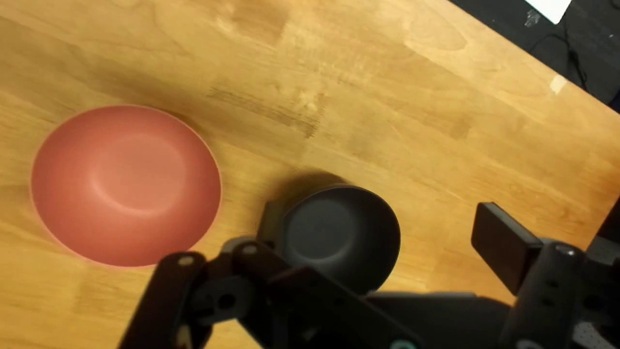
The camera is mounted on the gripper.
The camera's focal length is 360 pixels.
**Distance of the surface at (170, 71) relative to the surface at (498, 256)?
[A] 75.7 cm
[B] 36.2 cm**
B

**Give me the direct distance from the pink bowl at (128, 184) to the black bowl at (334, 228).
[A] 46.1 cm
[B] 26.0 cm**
B

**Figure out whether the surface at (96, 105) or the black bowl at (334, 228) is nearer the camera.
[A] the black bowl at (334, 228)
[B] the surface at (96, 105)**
B

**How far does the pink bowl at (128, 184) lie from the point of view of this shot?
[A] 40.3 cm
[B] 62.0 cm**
A

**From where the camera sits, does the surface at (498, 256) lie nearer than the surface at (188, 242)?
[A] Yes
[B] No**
A

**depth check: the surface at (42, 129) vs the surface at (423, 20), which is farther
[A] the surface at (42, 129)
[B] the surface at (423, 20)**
B

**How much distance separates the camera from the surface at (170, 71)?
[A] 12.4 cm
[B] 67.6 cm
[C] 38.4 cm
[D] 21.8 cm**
C

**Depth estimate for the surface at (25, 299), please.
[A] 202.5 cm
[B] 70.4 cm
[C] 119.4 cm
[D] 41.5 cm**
D

